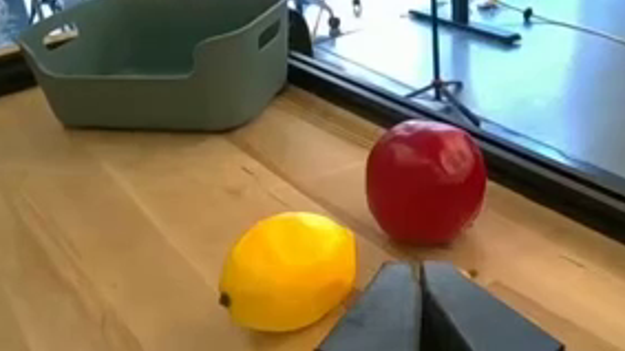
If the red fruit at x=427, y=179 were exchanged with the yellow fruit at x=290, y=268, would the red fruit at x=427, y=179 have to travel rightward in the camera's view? no
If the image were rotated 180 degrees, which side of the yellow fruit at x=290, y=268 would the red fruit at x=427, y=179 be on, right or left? left
